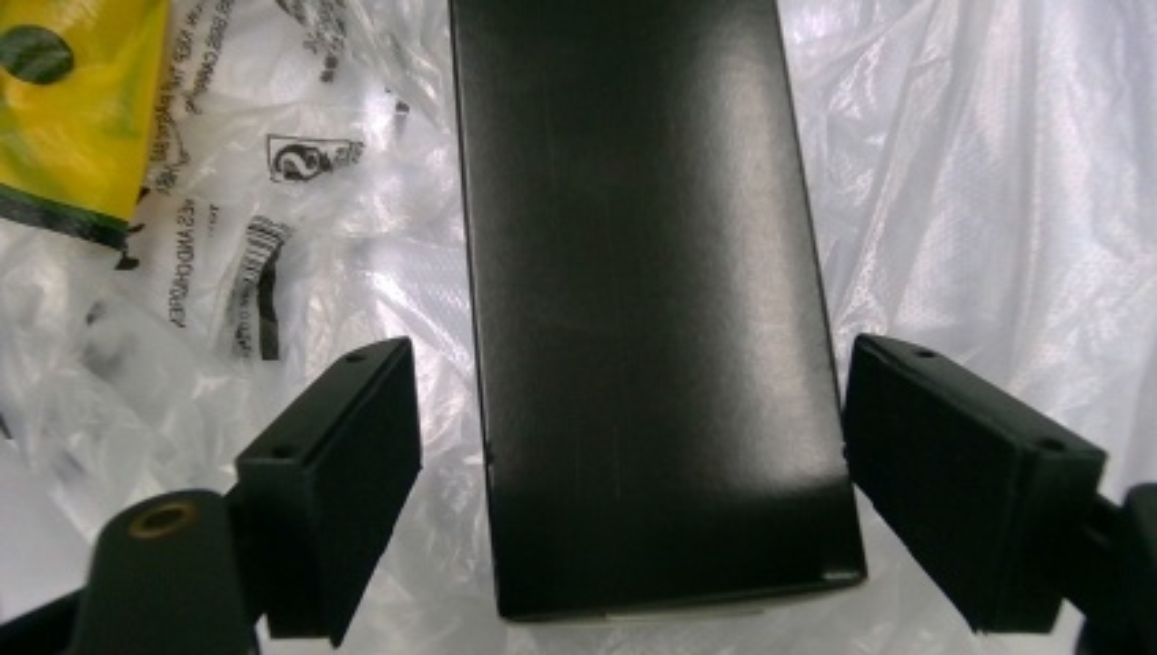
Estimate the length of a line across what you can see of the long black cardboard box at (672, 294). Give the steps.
True span ≈ 4.6 cm
Edge pixels: (472, 313), (820, 281)
Apparent span = √((820 - 472)² + (313 - 281)²) = 349 px
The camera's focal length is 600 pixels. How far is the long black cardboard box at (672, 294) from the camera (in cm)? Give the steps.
Depth = focal length × true span / apparent span = 600 × 4.6 / 349 = 7.9 cm
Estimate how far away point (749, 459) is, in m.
0.076
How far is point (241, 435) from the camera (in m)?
0.112
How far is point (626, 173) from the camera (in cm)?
8.1
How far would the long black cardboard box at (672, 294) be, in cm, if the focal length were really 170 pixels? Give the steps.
Depth = focal length × true span / apparent span = 170 × 4.6 / 349 = 2.2 cm
